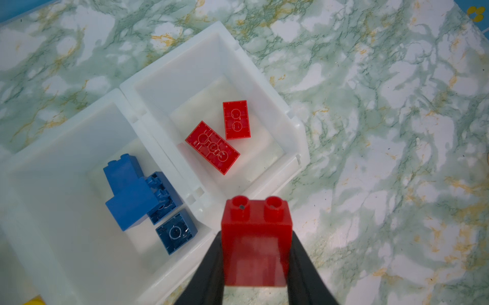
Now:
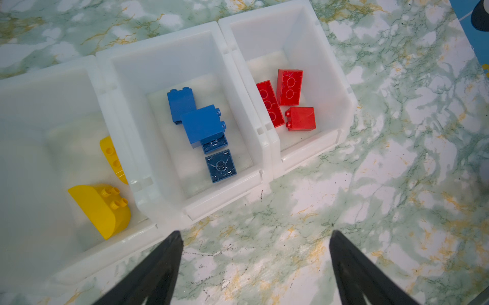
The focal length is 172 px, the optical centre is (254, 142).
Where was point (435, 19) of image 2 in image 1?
out of view
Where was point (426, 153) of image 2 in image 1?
[417, 138]
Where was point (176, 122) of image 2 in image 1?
hidden
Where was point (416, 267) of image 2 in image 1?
[431, 275]
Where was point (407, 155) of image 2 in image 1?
[393, 148]
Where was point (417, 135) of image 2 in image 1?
[401, 121]
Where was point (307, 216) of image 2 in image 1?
hidden
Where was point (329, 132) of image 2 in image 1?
[286, 161]
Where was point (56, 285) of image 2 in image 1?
out of view
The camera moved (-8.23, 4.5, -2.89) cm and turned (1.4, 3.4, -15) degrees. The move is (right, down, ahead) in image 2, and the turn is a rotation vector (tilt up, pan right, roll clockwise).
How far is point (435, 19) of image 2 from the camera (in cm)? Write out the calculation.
Same point in image 1: out of view, so can't triangulate
Depth by eye ≈ 37.0 cm
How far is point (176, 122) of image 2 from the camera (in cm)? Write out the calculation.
Same point in image 1: hidden, so can't triangulate
Depth by eye ≈ 22.5 cm
